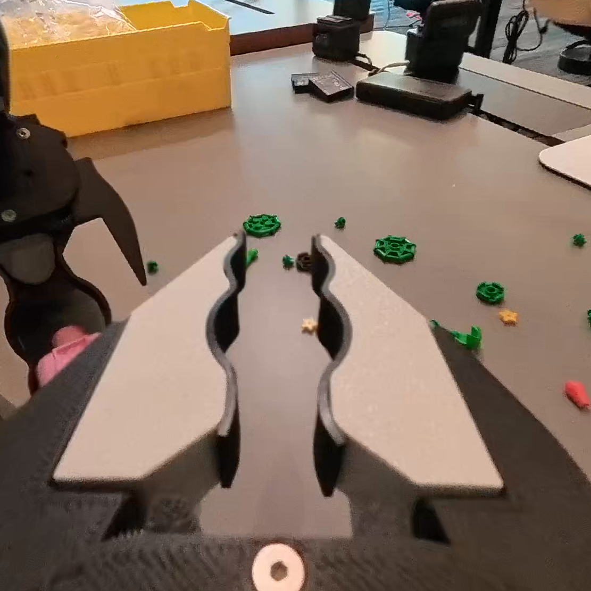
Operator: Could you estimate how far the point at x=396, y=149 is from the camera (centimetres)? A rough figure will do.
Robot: Somewhere near 43 cm.
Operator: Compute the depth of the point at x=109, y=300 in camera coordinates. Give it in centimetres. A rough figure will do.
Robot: Somewhere near 20 cm.
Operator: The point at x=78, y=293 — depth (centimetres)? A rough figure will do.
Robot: Maybe 29 cm.
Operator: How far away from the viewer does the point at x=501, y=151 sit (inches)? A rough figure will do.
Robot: Roughly 16 in from the viewpoint.
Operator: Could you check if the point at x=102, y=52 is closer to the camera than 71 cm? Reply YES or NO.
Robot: YES
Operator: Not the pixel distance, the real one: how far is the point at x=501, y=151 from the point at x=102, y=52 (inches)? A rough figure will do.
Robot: Estimated: 17 in.
